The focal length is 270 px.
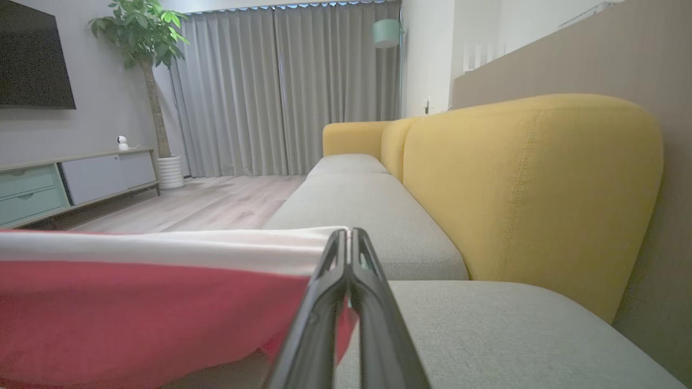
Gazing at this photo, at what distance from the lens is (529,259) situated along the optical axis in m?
0.53

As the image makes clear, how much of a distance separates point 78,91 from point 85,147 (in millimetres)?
489

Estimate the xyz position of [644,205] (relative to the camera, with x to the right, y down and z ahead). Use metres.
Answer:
(0.565, -0.021, 0.478)

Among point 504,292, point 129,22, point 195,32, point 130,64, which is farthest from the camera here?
point 195,32

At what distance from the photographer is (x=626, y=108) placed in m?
0.46

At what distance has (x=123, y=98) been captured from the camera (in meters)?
2.72

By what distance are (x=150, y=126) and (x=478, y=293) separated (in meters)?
3.86

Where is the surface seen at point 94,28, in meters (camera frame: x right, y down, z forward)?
(-2.356, -1.760, 2.339)

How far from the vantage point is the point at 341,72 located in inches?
135.54

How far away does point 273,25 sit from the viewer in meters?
3.29

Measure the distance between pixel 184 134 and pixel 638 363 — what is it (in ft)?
14.70

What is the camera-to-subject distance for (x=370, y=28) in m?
3.29

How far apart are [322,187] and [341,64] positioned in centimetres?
286.2

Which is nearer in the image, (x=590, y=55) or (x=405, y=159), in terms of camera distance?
(x=590, y=55)

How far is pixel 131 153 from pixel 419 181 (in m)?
2.67

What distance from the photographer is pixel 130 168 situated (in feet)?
7.97

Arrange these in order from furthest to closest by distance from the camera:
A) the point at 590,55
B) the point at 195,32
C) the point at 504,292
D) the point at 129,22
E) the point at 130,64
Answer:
the point at 195,32 > the point at 130,64 > the point at 129,22 > the point at 590,55 > the point at 504,292

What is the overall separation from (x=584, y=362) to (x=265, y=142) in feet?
12.79

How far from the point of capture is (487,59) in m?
1.56

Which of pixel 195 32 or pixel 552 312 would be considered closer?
pixel 552 312

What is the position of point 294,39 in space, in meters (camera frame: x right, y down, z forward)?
(-0.648, -2.249, 3.335)

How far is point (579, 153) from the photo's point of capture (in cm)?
45.8

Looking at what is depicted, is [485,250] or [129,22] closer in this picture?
[485,250]
